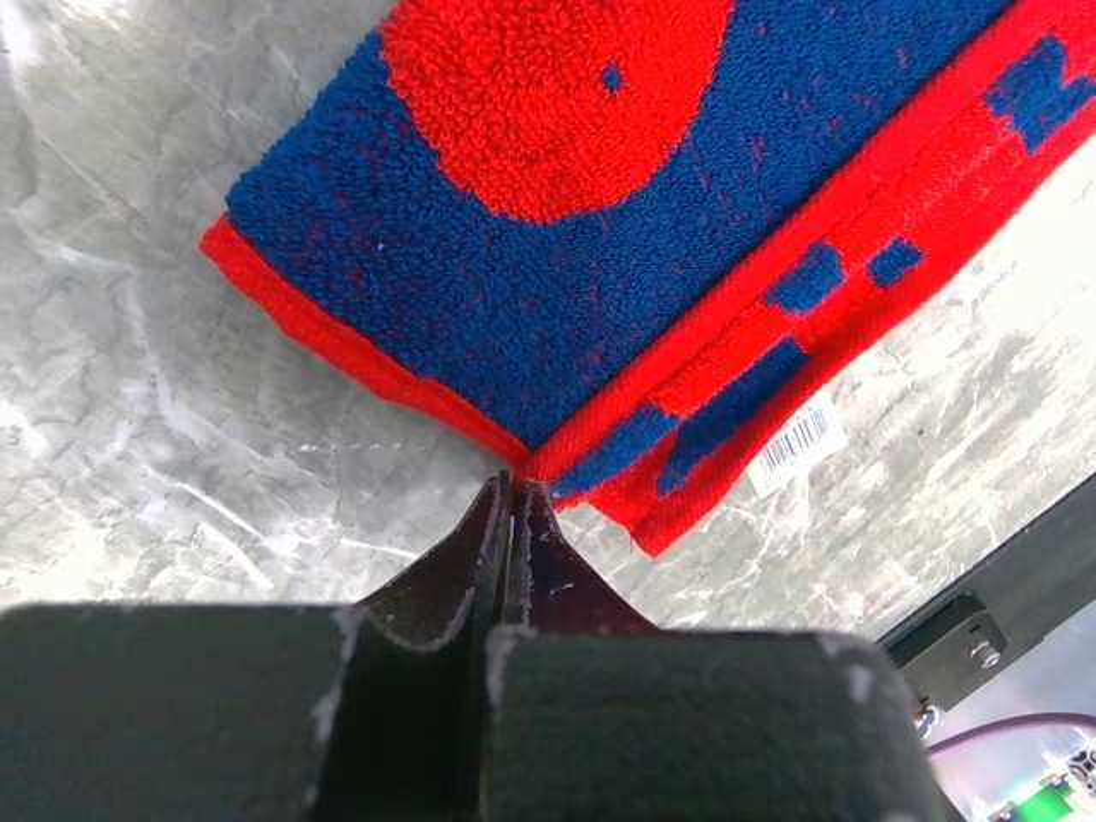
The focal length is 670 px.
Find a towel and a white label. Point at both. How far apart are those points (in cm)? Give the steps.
Towel: at (591, 232), depth ~ 12.6 cm
White label: at (812, 435), depth ~ 19.1 cm
Offset in the image plane ~ 7.9 cm
Depth offset = 19.1 - 12.6 = 6.5 cm
Distance = sqrt(offset in the image plane**2 + depth offset**2) = sqrt(7.9**2 + 6.5**2) = 10.2 cm
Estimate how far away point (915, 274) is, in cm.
15.5
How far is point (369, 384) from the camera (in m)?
0.13
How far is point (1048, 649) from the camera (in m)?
0.38
